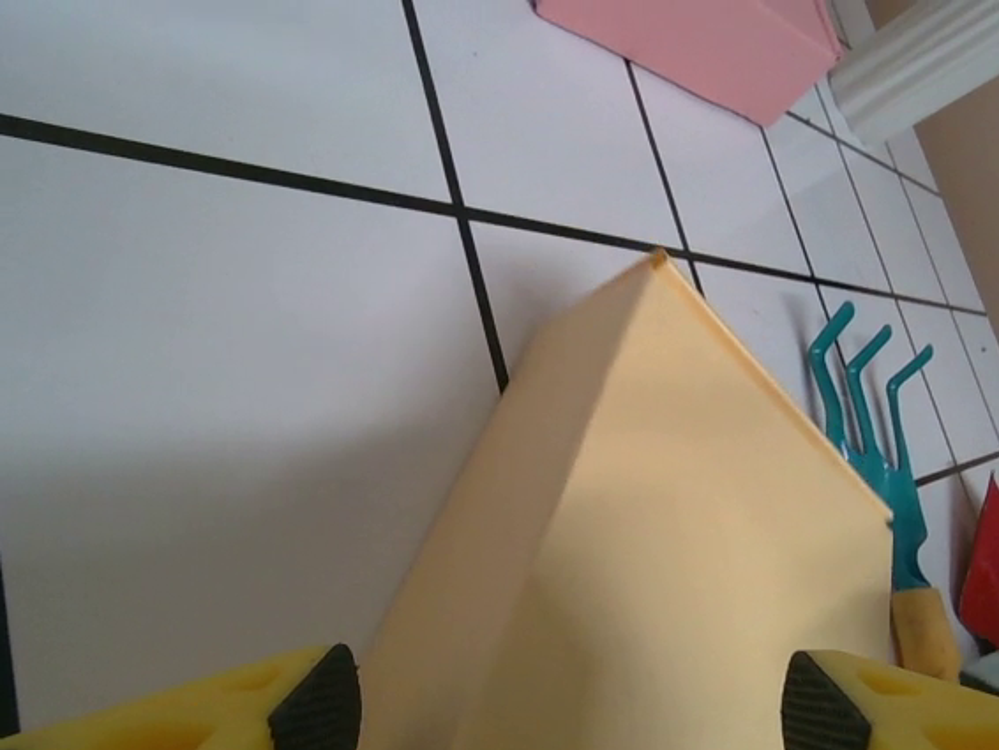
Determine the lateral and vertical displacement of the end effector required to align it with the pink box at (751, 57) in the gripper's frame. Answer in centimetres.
Move the gripper 7.3cm right and 8.2cm up.

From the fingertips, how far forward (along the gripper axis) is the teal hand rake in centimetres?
Close to 12.2cm.

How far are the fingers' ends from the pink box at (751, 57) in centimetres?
26.9cm.

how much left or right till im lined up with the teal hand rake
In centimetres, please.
12.8cm right.

